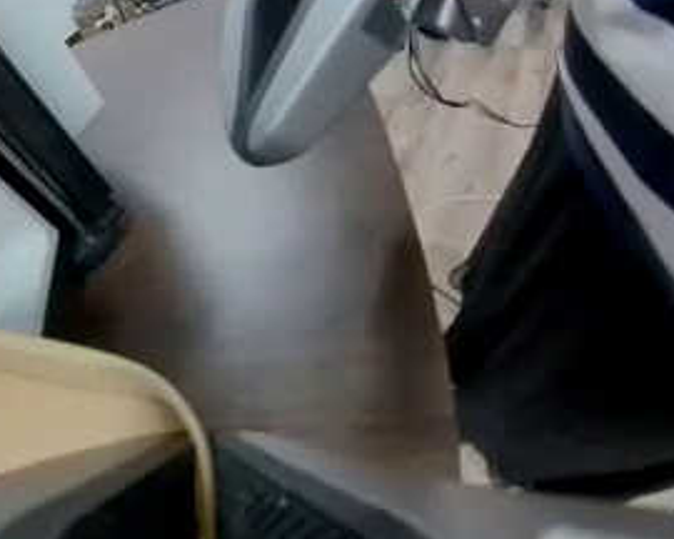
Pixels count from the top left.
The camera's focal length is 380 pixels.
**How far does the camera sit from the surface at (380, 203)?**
27.9 cm

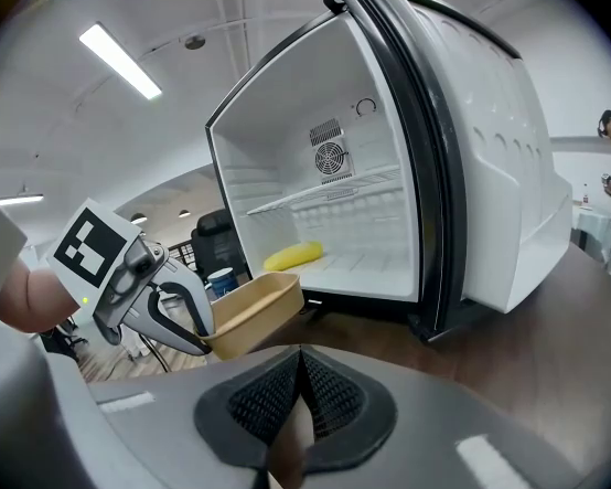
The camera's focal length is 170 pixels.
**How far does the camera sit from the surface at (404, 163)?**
16.7 cm

